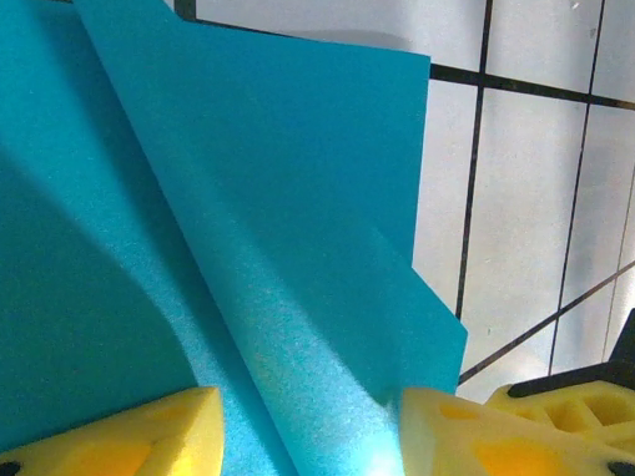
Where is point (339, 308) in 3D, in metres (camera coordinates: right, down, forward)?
(0.004, 0.014, 0.099)

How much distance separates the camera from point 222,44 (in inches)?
3.19

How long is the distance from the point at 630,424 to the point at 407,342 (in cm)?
6.6

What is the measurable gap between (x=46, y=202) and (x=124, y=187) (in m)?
0.01

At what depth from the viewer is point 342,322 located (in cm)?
10.0

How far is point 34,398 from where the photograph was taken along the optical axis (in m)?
0.07

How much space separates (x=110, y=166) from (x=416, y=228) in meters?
0.09

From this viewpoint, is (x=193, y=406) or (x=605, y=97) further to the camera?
(x=605, y=97)

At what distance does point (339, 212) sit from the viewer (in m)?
0.10

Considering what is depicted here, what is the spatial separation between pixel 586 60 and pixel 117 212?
207 millimetres

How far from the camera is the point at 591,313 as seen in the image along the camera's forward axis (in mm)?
284

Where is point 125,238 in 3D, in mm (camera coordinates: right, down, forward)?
(-30, 0, 76)

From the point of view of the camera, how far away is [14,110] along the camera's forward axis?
62mm

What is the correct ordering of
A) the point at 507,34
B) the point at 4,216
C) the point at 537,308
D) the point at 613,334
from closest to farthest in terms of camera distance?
1. the point at 4,216
2. the point at 507,34
3. the point at 537,308
4. the point at 613,334

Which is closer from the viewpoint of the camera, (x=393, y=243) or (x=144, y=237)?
(x=144, y=237)

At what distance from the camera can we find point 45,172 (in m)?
0.07

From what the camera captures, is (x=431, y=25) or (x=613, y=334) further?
(x=613, y=334)

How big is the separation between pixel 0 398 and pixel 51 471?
0.01 meters

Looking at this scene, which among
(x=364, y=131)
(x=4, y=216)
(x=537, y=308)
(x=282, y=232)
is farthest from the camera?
(x=537, y=308)

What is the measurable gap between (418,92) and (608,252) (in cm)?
22.5

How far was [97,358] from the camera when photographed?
0.08 metres

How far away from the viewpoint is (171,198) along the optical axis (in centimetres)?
7.8

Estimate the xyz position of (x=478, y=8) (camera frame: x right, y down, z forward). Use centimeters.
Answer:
(4.5, -6.5, 13.8)
